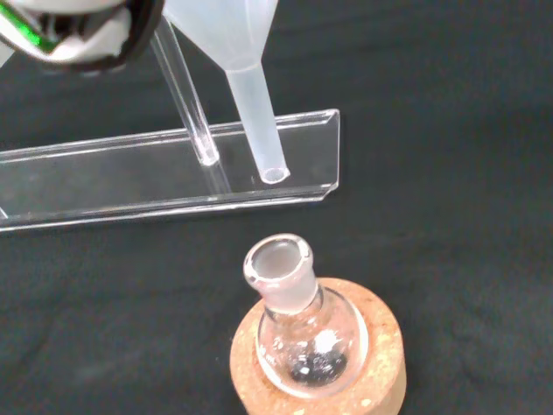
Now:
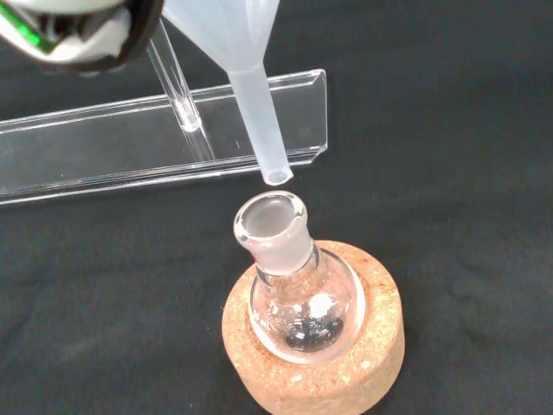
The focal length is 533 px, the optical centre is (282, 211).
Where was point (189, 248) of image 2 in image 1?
[202, 278]
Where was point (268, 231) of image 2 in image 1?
[275, 273]
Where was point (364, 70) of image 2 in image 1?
[376, 111]
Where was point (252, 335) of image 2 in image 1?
[258, 369]
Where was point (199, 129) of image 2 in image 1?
[216, 163]
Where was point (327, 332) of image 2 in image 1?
[331, 368]
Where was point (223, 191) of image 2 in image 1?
[237, 224]
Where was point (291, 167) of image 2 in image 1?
[302, 203]
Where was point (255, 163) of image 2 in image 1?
[269, 198]
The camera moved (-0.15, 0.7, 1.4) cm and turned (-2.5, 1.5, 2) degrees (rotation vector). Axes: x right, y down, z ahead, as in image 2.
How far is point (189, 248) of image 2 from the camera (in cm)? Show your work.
In image 1: (202, 278)
Lens distortion: small
Corrected for the turn = (202, 278) rotated by (2.5, -1.5, -2) degrees = (190, 258)
Parallax in y = 258 - 248 = 10 px
Pixels from centre = 258 - 211 = 47 px
Depth = (focal length * move down - pixels from centre * move ahead) / parallax = (533 * 0.7 - 47 * 1.4) / 10 = (373.1 - 65.8) / 10 = 307.3 / 10 = 30.7 cm
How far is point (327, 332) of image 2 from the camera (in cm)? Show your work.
In image 1: (331, 368)
Lens distortion: small
Corrected for the turn = (331, 368) rotated by (2.5, -1.5, -2) degrees = (321, 341)
Parallax in y = 341 - 332 = 9 px, too small to triangulate
Depth ~ 21.3 cm
